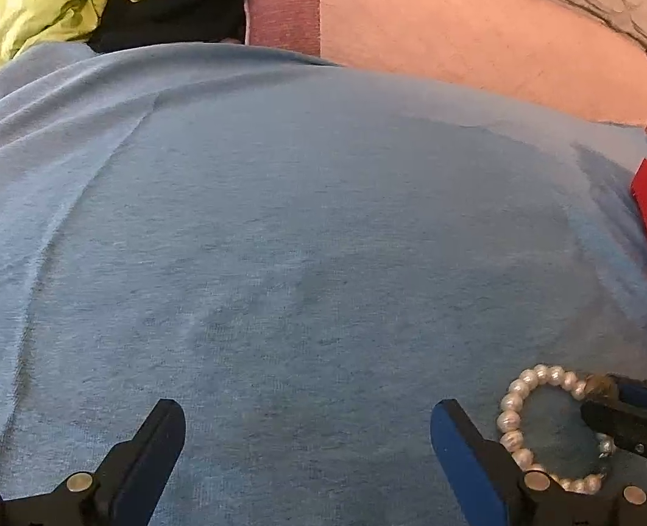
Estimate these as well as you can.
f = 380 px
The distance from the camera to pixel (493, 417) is five inches.
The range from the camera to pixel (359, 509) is four inches.
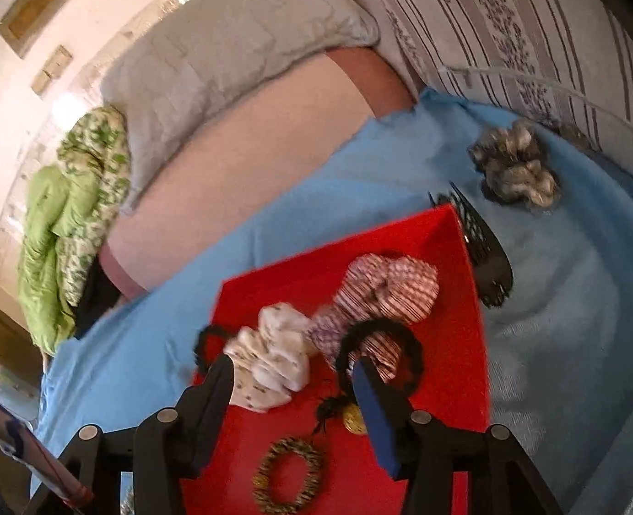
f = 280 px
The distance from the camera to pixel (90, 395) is fifteen inches.
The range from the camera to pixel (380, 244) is eight inches.
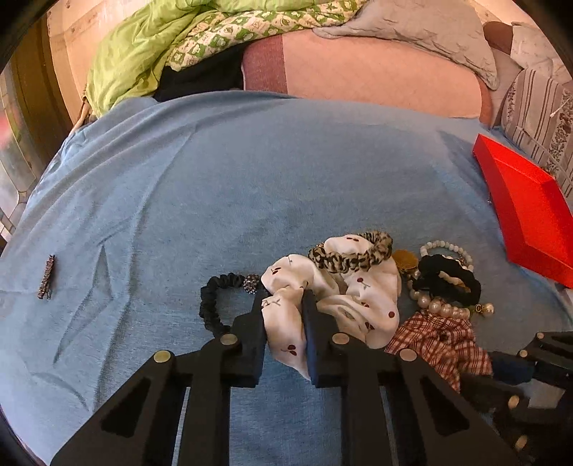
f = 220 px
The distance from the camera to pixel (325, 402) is four inches.
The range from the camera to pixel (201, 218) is seven inches.
